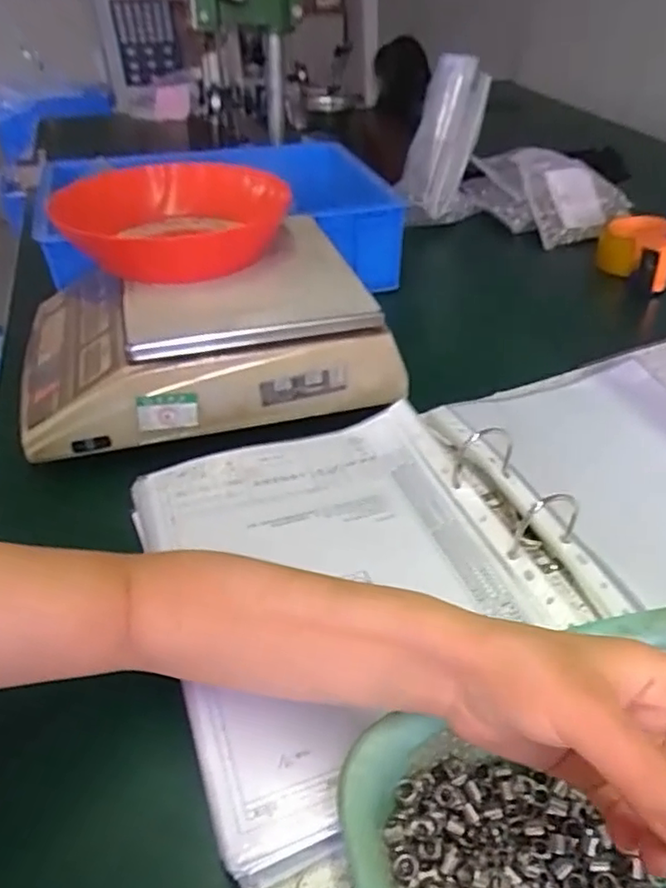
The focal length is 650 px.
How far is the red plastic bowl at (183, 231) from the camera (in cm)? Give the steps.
Opposite edges: (45, 211), (291, 200)
Actual size ≈ 22.8 cm
Size in pixels = √((291 - 45)² + (211 - 200)²) = 246 px
Distance from the camera = focal length · actual size / size in pixels = 650 · 22.8 / 246 = 60.2 cm
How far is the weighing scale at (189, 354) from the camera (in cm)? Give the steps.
Opposite edges: (19, 395), (391, 332)
Actual size ≈ 37.4 cm
Size in pixels = √((391 - 19)² + (395 - 332)²) = 377 px
Distance from the camera = focal length · actual size / size in pixels = 650 · 37.4 / 377 = 64.5 cm
